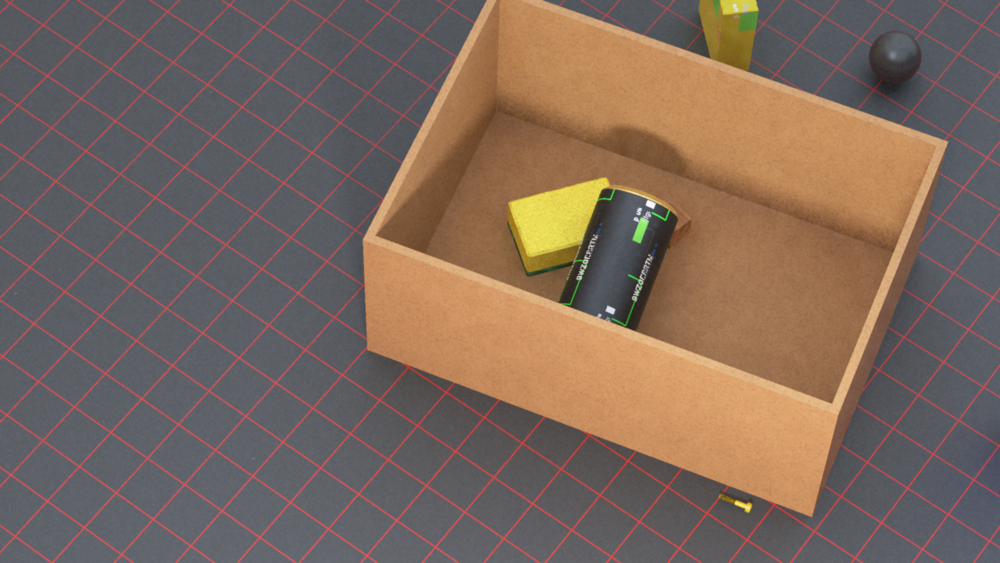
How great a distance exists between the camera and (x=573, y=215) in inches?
92.64

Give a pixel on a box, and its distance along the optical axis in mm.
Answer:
(730,30), 2416 mm

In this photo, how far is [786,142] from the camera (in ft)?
7.588

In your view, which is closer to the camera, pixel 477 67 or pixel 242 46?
pixel 477 67

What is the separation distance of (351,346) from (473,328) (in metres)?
0.144

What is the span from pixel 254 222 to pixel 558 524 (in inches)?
14.54

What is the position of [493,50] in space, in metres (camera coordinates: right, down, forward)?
(-0.005, -0.188, 2.351)

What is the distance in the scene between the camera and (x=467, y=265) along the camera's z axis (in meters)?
2.367

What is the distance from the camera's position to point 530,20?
2315mm

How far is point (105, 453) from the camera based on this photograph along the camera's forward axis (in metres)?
2.276

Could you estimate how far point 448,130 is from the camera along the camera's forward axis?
2.295 meters

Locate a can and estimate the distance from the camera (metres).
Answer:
(619, 256), 2.276 metres

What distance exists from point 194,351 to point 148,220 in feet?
0.428

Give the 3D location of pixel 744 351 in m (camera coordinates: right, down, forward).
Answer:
(0.198, 0.056, 2.331)

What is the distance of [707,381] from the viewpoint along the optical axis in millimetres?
2149

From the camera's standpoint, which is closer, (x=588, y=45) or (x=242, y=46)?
(x=588, y=45)

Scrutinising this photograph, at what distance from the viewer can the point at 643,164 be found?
242.0 centimetres

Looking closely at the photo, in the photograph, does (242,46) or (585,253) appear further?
(242,46)

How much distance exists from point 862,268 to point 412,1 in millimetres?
459
